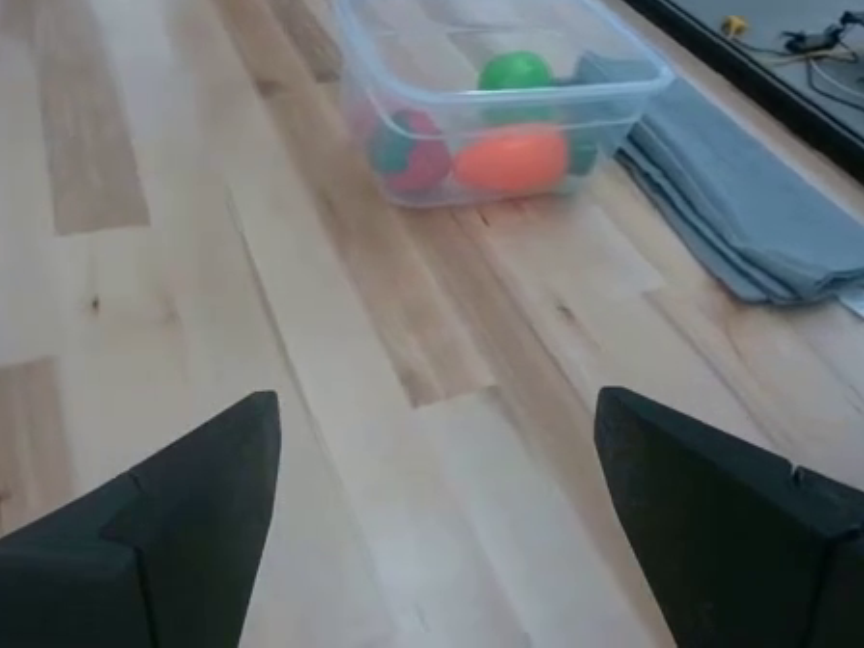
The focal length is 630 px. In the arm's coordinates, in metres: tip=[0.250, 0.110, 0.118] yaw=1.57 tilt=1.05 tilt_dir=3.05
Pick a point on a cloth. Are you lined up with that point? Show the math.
Cloth: pixel (774, 240)
Going straight down, the gripper lands at: (345, 614)
Offset right in the picture ~ 0.249 m
Offset up in the picture ~ 0.213 m
Picture right, in the arm's axes = (cos(yaw), sin(yaw)) = (cos(1.57), sin(1.57)) = (0.001, 1.000)
Picture up, in the arm's axes = (-sin(yaw), cos(yaw)) = (-1.000, 0.001)
Move = offset right * picture right + offset up * picture up = 0.249 * (0.001, 1.000) + 0.213 * (-1.000, 0.001) = (-0.213, 0.249) m
New position = tip + move = (0.250, 0.110) + (-0.213, 0.249) = (0.037, 0.359) m
Length of the move = sqrt((-0.213)**2 + 0.249**2) = 0.328 m
Lined up (within 0.02 m)? 0.328 >= 0.02, so no
